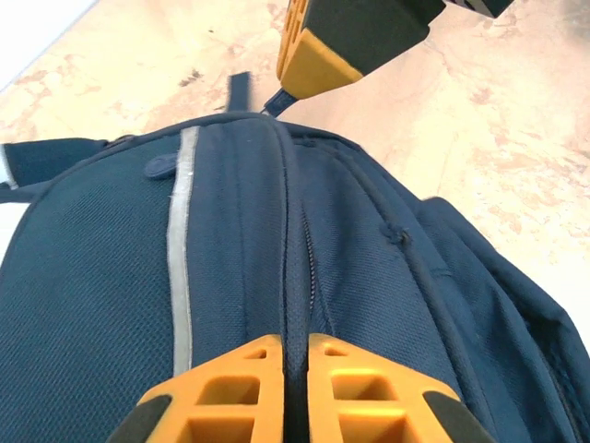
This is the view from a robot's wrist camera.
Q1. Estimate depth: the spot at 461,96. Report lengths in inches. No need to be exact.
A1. I'd estimate 13 inches.

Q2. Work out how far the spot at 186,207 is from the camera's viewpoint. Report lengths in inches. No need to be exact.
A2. I'd estimate 6 inches.

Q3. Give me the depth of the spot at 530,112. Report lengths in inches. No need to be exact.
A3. It's roughly 12 inches from the lens.

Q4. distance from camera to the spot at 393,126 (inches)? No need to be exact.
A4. Somewhere near 13 inches.

